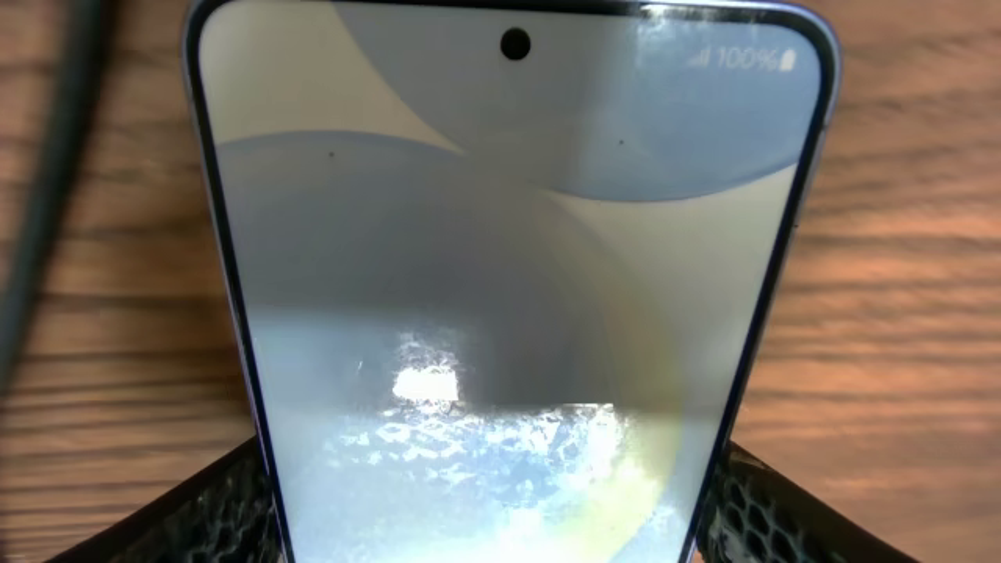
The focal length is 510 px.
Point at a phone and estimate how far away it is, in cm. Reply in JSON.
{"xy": [509, 171], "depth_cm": 6.1}
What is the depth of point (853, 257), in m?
0.09
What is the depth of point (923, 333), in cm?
10.2
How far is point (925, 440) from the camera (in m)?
0.12
